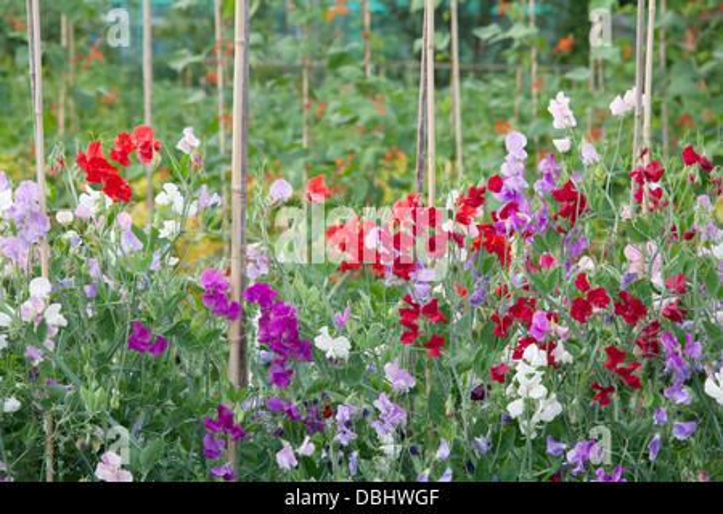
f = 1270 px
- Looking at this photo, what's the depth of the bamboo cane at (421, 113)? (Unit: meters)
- 2.20 metres
